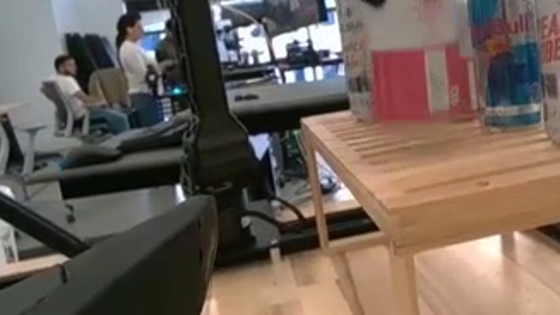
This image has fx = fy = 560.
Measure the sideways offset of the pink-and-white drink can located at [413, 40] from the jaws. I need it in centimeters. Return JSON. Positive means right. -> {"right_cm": 2.4}
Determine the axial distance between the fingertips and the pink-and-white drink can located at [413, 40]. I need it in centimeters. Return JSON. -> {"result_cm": 25.8}
